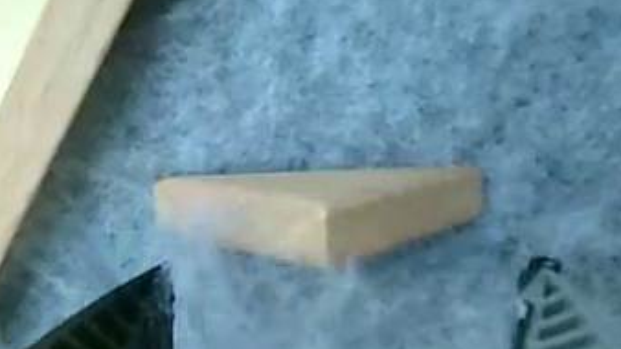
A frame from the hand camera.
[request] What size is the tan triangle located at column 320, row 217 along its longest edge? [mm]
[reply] 47mm
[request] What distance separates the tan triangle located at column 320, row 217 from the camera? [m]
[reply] 0.100m
